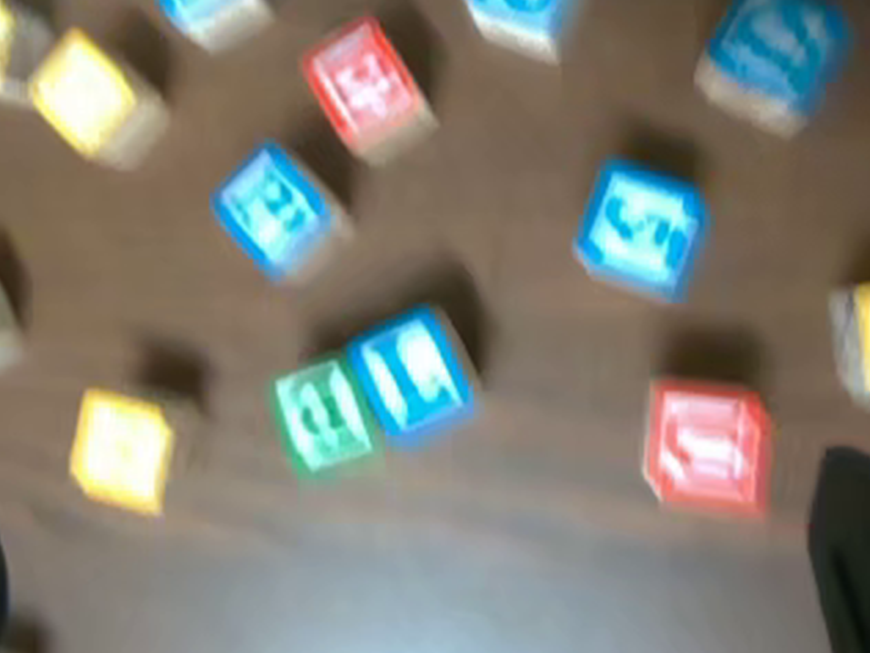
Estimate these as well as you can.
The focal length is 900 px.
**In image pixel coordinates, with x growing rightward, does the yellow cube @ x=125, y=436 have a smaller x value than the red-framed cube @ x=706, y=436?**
Yes

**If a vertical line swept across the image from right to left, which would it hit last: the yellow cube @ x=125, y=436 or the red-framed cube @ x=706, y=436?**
The yellow cube

